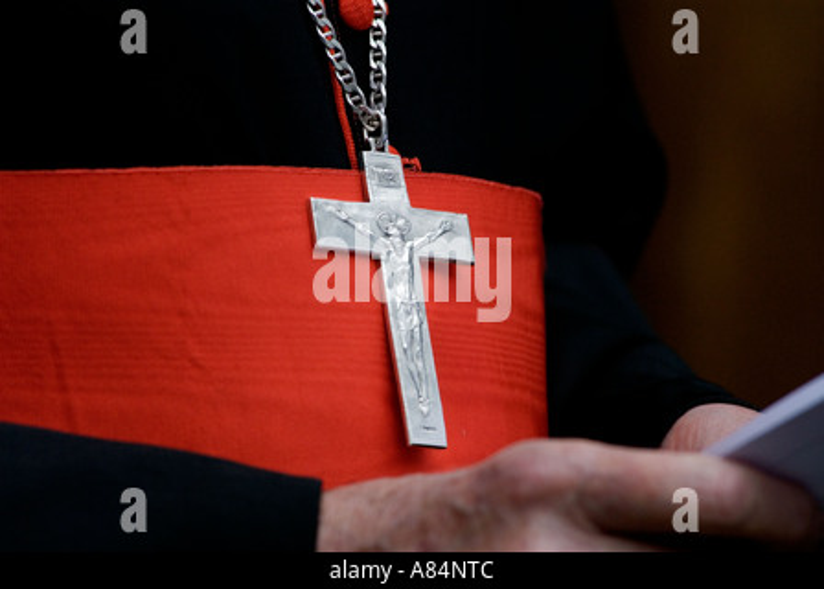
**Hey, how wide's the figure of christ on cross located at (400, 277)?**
5.2 centimeters

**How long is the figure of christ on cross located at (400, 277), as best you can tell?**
10.2 centimeters

